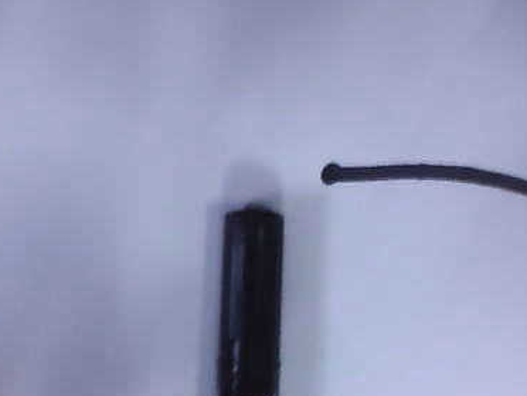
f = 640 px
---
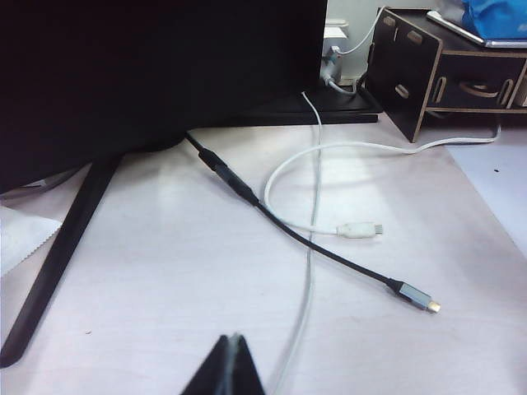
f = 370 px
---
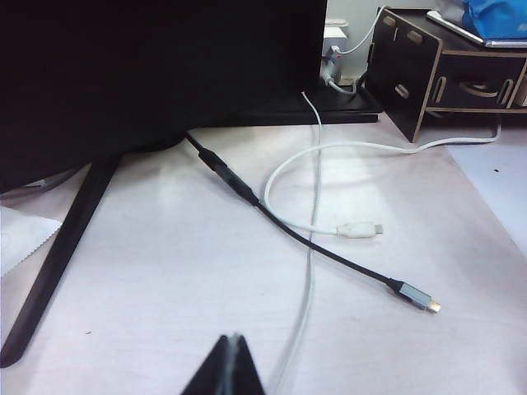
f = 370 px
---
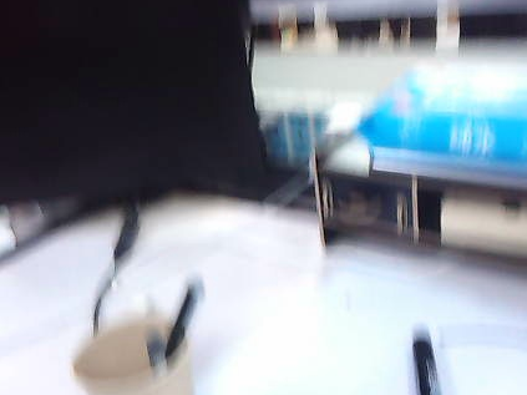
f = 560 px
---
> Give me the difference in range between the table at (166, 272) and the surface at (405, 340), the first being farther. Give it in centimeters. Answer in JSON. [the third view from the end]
{"estimate_cm": 4.1}
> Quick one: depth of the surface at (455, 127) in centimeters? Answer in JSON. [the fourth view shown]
{"estimate_cm": 47.3}
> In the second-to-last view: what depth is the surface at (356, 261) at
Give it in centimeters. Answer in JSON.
{"estimate_cm": 29.8}
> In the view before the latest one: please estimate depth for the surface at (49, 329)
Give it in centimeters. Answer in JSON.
{"estimate_cm": 24.3}
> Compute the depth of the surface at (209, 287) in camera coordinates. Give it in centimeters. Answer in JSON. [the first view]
{"estimate_cm": 16.9}
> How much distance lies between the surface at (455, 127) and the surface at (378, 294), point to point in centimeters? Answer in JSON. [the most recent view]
{"estimate_cm": 16.7}
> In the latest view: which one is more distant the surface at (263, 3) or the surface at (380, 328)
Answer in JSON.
{"estimate": "surface at (263, 3)"}
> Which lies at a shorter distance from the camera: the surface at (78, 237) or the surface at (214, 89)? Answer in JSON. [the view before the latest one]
{"estimate": "surface at (78, 237)"}
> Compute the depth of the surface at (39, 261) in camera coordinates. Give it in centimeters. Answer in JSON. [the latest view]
{"estimate_cm": 68.7}
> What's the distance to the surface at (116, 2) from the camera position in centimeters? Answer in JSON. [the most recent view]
{"estimate_cm": 60.8}
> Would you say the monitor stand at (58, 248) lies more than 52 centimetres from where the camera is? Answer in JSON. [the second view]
{"estimate": false}
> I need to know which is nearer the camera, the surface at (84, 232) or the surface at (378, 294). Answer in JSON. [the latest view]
{"estimate": "surface at (378, 294)"}
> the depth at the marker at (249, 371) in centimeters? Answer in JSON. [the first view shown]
{"estimate_cm": 15.7}
